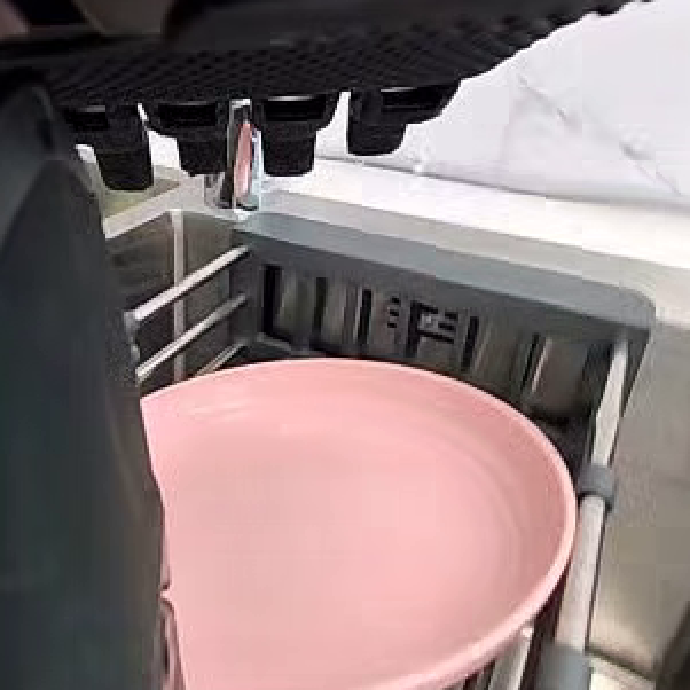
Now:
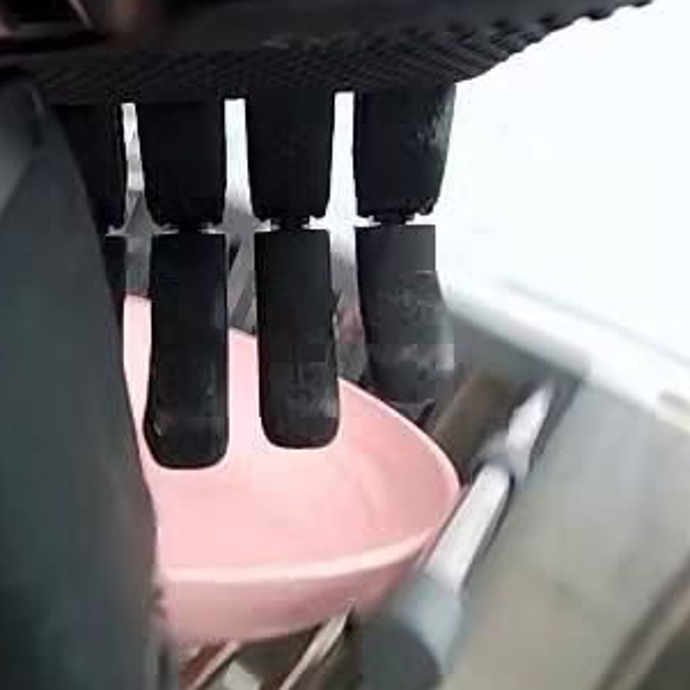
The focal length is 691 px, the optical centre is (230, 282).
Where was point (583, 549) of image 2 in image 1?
[687, 452]
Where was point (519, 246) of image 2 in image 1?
[574, 162]
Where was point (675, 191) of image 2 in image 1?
out of view
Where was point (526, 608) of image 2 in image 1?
[652, 503]
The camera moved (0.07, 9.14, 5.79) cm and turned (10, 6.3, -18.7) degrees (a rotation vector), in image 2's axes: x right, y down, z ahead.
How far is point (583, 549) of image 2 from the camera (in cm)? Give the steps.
Same point in image 1: (687, 452)
Lens distortion: small
Without the rotation = (687, 452) rotated by (-10, -6.3, 18.7) degrees = (518, 702)
Shift in y = 702 - 549 = 153 px
Pixels from centre = 702 - 282 = 420 px
Depth = (focal length × move down - pixels from centre × move ahead) / shift = (691 × 9.14 - 420 × 5.79) / 153 = (6315.74 - 2431.8) / 153 = 3883.94 / 153 = 25.4 cm
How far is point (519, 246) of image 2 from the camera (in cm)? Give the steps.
Same point in image 1: (574, 162)
Lens distortion: small
Without the rotation = (574, 162) rotated by (-10, -6.3, 18.7) degrees = (484, 383)
Shift in y = 383 - 246 = 137 px
Pixels from centre = 383 - 282 = 101 px
Depth = (focal length × move down - pixels from centre × move ahead) / shift = (691 × 9.14 - 101 × 5.79) / 137 = (6315.74 - 584.79) / 137 = 5730.95 / 137 = 41.8 cm
